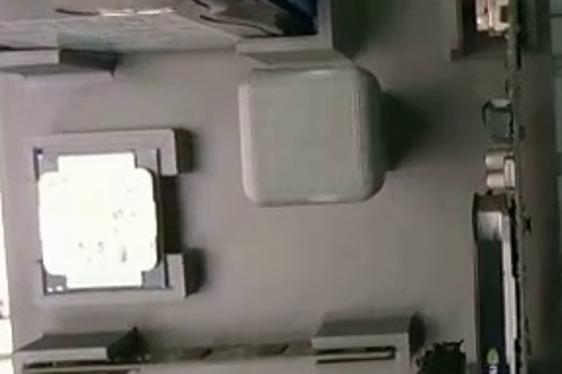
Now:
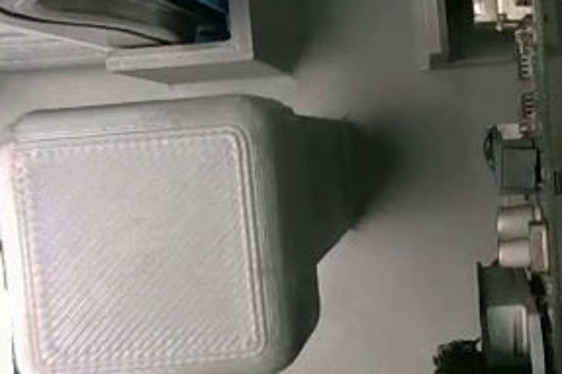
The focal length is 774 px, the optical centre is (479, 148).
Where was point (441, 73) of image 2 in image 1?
[458, 63]
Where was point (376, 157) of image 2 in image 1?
[412, 121]
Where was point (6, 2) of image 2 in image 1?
[208, 11]
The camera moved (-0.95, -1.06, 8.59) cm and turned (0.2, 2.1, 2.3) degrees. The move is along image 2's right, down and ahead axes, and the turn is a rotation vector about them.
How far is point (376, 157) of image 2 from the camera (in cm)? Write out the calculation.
In image 1: (412, 121)
Lens distortion: small
Without the rotation = (412, 121) rotated by (-0.2, -2.1, -2.3) degrees = (382, 127)
Disparity in y = 127 - 157 = -30 px
Pixels from centre = 127 - 148 = -21 px
Depth = (focal length * move down - pixels from centre * move ahead) / disparity = (774 * (-1.06) - (-21) * 8.59) / (-30) = (-820.44 - (-180.39)) / (-30) = -640.05 / (-30) = 21.3 cm
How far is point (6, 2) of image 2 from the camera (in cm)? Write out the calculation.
In image 1: (208, 11)
Lens distortion: too large to triangulate
Depth by eye: about 11.6 cm
